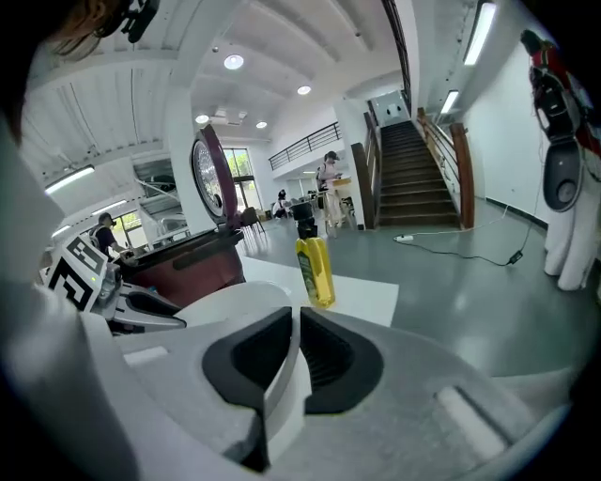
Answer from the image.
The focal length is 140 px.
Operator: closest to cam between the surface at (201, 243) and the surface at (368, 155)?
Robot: The surface at (201, 243) is closer.
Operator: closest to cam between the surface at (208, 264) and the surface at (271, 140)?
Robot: The surface at (208, 264) is closer.
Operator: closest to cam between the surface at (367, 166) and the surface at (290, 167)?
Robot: The surface at (367, 166) is closer.
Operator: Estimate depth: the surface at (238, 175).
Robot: The camera is 6.39 metres from the surface at (238, 175).
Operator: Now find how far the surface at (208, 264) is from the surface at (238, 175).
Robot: Best guess: 7.35 metres.
